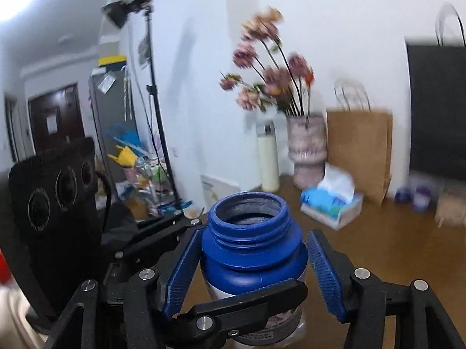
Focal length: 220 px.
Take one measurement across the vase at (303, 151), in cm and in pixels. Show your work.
True size: about 12.6 cm
Opposite edges: (288, 152), (327, 150)
Size in the image = sqrt((327 - 288)^2 + (152 - 150)^2) = 39 px
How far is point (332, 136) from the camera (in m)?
0.647
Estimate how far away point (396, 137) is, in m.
0.531
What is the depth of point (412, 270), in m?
0.303
